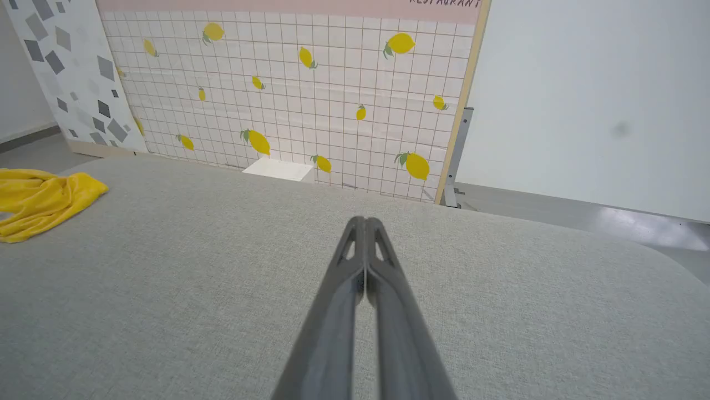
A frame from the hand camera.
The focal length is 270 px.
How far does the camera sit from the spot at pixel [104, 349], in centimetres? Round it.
22 centimetres
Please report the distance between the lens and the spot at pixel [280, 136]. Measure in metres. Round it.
0.99 metres
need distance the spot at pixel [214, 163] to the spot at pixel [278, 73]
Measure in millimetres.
482 millimetres
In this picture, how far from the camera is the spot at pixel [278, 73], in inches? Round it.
35 inches
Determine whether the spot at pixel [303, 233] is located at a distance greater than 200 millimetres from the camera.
yes
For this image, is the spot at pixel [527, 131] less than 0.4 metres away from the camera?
no
